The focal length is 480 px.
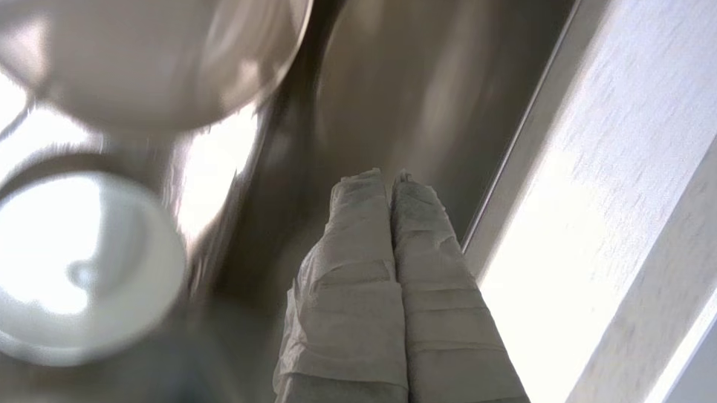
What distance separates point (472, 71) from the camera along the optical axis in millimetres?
243

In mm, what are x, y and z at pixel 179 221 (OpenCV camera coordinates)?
(-133, 15, 349)

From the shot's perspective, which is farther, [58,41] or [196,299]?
[196,299]

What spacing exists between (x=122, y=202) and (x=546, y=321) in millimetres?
282

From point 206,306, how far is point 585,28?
32.5 centimetres

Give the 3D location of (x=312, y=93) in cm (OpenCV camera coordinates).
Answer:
(-3.4, -7.8, 34.7)

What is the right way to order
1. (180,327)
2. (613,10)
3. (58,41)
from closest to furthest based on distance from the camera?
(613,10) < (58,41) < (180,327)

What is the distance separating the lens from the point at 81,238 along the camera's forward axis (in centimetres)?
31.7

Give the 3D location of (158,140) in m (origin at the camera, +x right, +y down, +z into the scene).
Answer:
(-0.137, -0.042, 0.323)

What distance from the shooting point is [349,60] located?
12.76 inches

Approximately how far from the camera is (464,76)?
248mm

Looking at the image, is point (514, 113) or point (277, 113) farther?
point (277, 113)

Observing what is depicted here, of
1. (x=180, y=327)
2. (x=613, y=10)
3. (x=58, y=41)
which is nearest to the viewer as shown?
(x=613, y=10)

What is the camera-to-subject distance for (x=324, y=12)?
0.34 metres

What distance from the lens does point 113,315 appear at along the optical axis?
34.2 cm

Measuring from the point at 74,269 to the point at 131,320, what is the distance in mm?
58

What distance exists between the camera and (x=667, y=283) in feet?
0.97

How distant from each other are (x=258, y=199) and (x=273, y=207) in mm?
14

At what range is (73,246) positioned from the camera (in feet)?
1.03

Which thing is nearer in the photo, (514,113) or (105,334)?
(514,113)

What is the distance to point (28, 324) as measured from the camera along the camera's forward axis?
1.026 ft

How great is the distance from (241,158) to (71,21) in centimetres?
13.7

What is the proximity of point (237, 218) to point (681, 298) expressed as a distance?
0.30m
